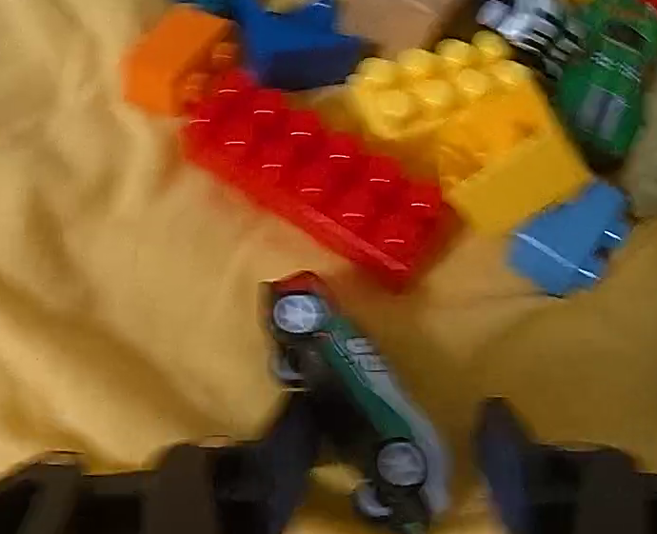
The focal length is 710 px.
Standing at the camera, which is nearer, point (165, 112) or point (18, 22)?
point (165, 112)

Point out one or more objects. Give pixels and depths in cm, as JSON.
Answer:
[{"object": "green toy car", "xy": [358, 406], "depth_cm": 13.0}]

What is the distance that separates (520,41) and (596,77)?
0.024 meters

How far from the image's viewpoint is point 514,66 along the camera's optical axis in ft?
0.608

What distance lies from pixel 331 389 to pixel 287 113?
0.251ft

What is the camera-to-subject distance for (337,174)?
0.170 meters

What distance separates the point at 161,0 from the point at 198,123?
0.068 metres

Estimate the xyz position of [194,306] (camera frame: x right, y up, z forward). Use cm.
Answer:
(-3.3, -1.0, 17.2)

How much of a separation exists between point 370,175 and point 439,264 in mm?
29

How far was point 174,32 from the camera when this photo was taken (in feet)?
0.633

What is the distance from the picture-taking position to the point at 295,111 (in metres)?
0.177

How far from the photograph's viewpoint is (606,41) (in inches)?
7.51

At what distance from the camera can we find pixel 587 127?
184 mm

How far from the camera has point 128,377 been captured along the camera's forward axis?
6.30 inches

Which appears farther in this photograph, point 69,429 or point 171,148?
point 171,148

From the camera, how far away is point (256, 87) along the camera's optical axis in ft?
0.596

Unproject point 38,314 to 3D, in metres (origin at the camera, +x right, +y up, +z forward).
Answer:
(-0.071, -0.012, 0.163)

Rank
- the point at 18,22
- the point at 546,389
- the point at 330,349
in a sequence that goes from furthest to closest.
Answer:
the point at 18,22
the point at 546,389
the point at 330,349
